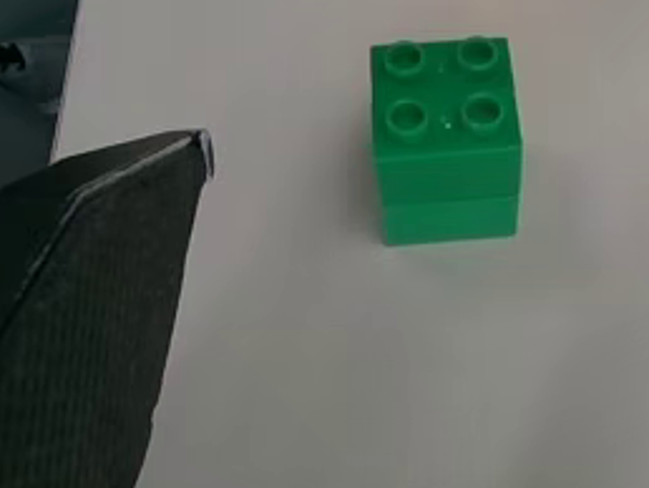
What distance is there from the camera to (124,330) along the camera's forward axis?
0.278ft

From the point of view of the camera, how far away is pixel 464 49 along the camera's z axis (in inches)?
7.89

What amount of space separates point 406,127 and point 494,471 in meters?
0.07

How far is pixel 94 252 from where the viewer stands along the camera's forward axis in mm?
78

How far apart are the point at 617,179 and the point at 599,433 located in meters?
0.06

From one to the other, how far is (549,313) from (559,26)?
82 millimetres

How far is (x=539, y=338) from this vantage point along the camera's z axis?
212 millimetres

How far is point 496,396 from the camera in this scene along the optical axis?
20.7 cm

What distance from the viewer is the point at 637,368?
20.5 centimetres

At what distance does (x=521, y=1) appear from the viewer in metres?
0.26

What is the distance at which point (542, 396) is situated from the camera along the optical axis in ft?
0.68

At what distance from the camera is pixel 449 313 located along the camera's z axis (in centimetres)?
21.8

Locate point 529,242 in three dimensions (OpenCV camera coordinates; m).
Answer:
(0.047, 0.000, 0.223)

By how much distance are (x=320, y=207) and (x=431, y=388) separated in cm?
5.1

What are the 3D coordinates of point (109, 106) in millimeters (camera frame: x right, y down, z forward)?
(-53, -35, 257)

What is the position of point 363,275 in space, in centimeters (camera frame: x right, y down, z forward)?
(0.9, 0.7, 22.5)
